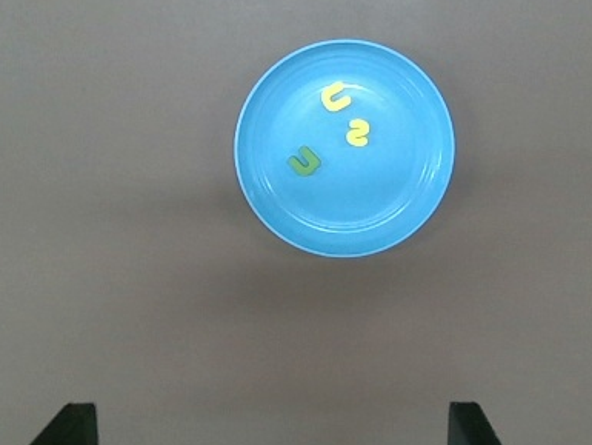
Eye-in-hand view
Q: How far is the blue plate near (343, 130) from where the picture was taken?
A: I'd estimate 548 mm.
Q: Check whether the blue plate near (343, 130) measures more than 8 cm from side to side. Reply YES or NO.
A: YES
